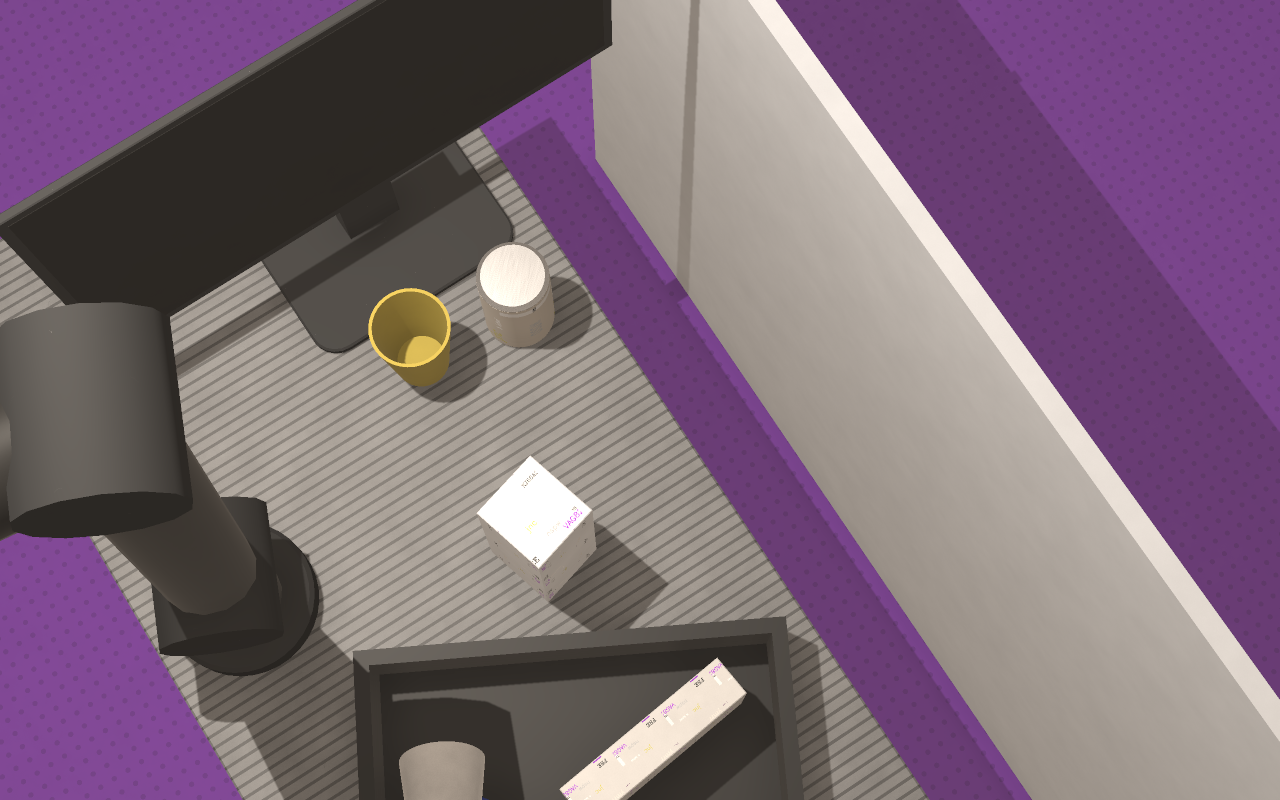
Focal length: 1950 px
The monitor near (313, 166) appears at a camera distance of 1.65 m.
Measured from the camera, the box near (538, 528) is 1.62 m away.
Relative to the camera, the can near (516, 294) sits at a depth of 1.73 m.
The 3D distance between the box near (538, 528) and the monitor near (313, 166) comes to 0.36 m.
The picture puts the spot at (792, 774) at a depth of 1.68 m.
